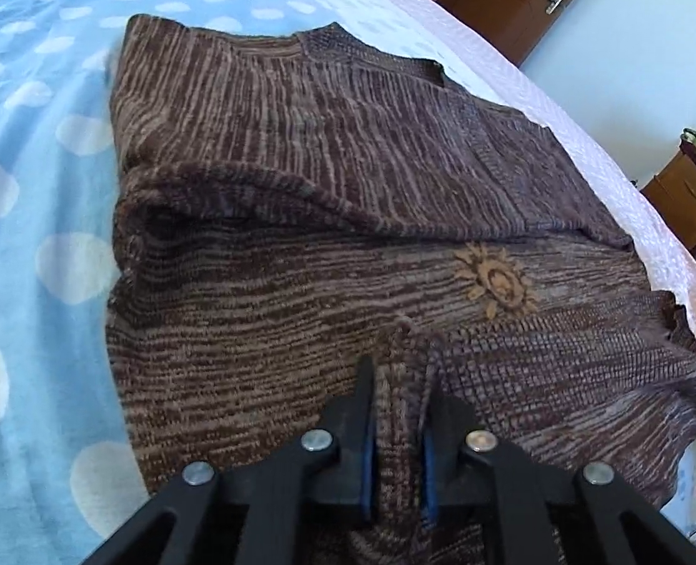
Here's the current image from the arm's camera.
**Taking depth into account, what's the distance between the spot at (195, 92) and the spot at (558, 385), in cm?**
21.4 cm

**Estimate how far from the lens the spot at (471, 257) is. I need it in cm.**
17.4 cm

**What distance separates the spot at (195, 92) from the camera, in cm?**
15.8 cm

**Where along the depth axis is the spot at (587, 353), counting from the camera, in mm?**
158 mm

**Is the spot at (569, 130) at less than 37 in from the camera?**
yep

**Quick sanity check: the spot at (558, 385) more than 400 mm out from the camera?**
nope

